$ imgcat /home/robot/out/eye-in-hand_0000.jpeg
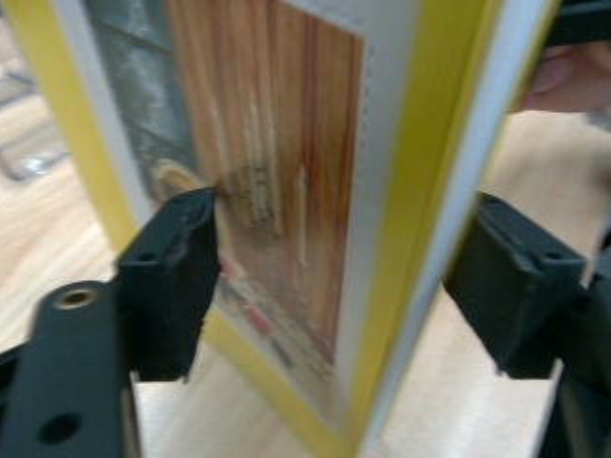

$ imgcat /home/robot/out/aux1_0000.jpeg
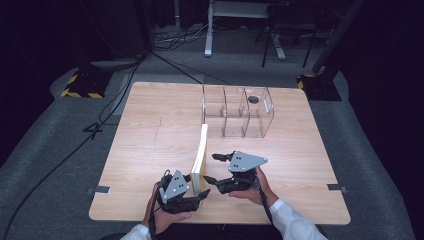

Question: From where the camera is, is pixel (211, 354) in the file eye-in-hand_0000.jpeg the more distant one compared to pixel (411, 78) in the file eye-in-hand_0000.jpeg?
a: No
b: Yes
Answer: b

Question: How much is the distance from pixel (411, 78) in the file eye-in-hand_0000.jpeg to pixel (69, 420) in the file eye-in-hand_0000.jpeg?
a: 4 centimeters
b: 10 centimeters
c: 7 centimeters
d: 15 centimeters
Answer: c

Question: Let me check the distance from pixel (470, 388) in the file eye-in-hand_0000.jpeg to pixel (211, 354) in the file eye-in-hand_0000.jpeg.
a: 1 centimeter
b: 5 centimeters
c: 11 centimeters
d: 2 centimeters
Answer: c

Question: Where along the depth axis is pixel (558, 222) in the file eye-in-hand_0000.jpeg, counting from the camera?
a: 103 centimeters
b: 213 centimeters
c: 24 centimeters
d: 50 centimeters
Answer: c

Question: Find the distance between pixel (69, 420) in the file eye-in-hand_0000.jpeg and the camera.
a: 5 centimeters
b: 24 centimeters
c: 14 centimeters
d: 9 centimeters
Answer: a

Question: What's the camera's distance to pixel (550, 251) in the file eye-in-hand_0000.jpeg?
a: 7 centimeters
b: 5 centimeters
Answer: a

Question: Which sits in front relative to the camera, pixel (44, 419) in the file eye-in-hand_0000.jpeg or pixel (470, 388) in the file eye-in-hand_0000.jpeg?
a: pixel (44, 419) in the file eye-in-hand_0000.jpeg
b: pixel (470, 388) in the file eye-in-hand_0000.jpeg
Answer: a

